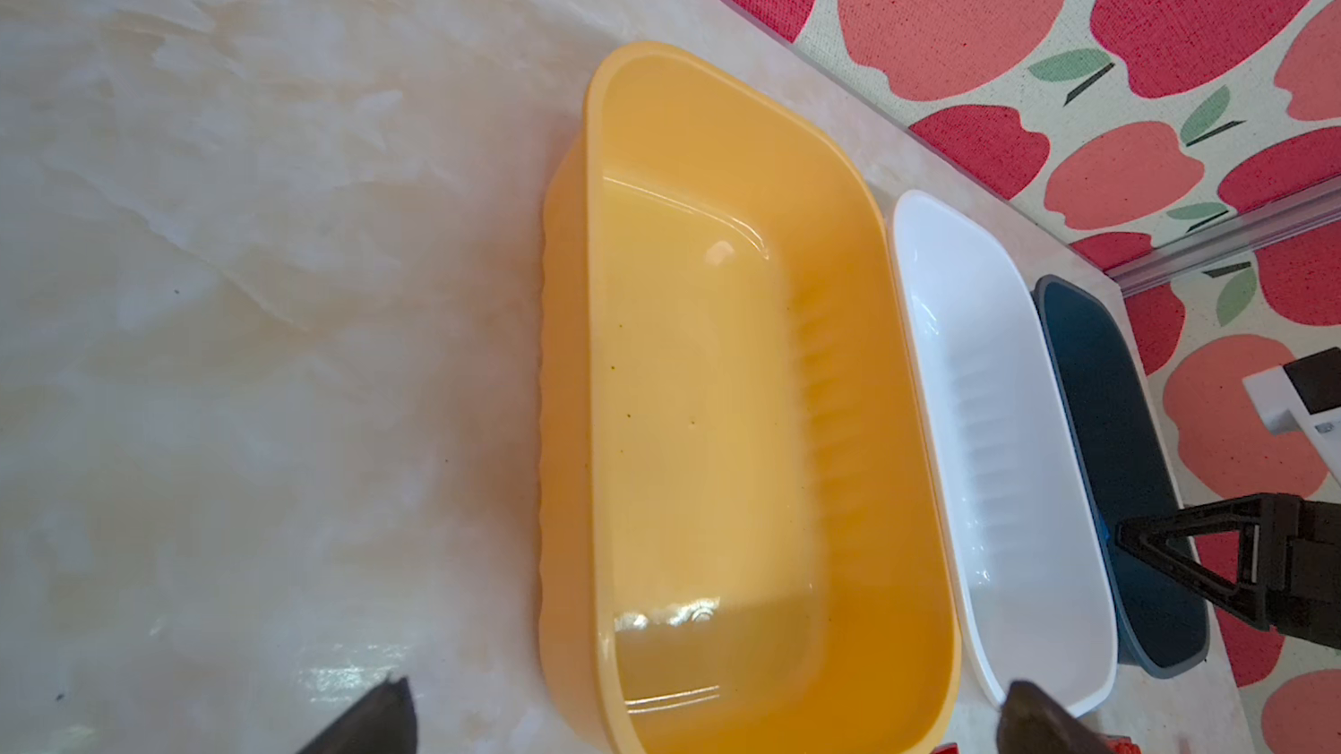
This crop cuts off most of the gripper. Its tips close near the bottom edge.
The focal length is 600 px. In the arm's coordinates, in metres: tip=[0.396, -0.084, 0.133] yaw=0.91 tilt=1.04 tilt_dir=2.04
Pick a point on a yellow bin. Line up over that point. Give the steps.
Yellow bin: at (750, 652)
Where the gripper would land: (460, 689)
Error right in the picture ≈ 0.115 m
Error up in the picture ≈ 0.010 m
Picture right, in the arm's axes = (cos(yaw), sin(yaw)) = (cos(0.91), sin(0.91)) = (0.614, 0.790)
Picture up, in the arm's axes = (-sin(yaw), cos(yaw)) = (-0.790, 0.614)
Move = error right · picture right + error up · picture up = 0.115 · (0.614, 0.790) + 0.010 · (-0.790, 0.614) = (0.063, 0.097) m
Target = tip + move = (0.396, -0.084) + (0.063, 0.097) = (0.459, 0.013) m
Distance to move = √(0.063² + 0.097²) = 0.116 m
Lined up before moving (within 0.02 m)? 0.116 ≥ 0.02, so no
